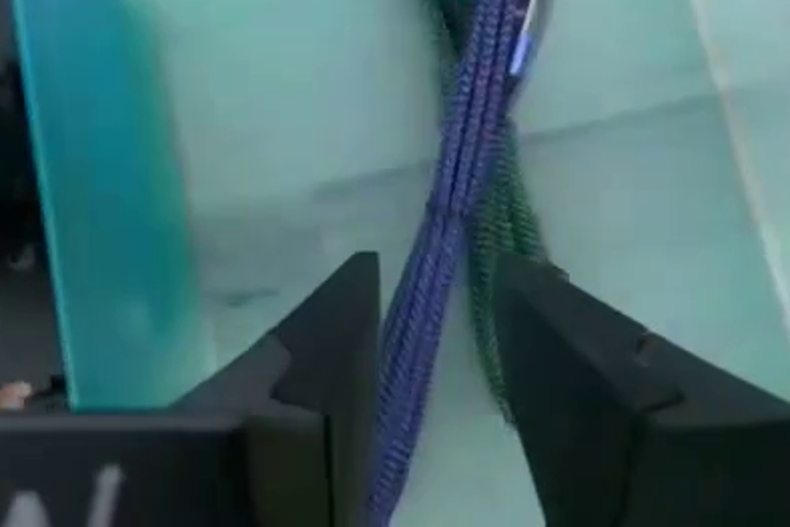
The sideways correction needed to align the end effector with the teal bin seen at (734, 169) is 0.10m to the right.
